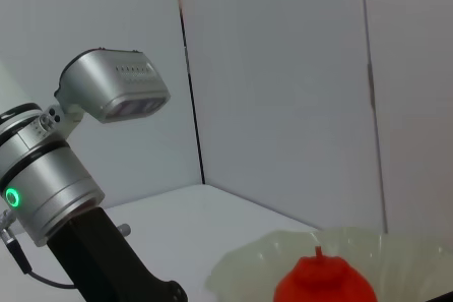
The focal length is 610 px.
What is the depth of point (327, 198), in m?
0.746
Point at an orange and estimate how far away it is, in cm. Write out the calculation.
Pixel: (324, 294)
Edge pixels: (277, 285), (371, 285)
Span in pixels = 371 − 277 = 94 px
True span ≈ 7.5 cm
Distance from the camera = focal length × true span / span in pixels = 610 × 7.5 / 94 = 48.7 cm
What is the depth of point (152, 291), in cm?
41.8
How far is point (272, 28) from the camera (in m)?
0.783
